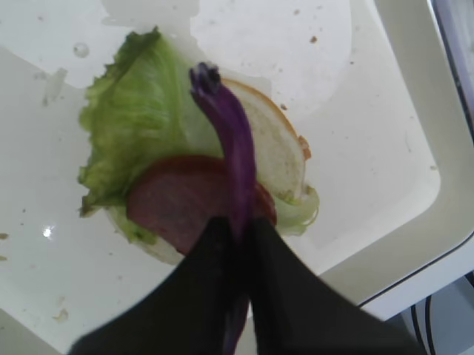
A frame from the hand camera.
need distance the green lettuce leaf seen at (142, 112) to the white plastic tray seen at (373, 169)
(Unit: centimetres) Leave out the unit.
12.5
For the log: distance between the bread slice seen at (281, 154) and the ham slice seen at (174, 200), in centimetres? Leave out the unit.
5.4
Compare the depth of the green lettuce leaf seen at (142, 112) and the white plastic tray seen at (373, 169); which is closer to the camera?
green lettuce leaf
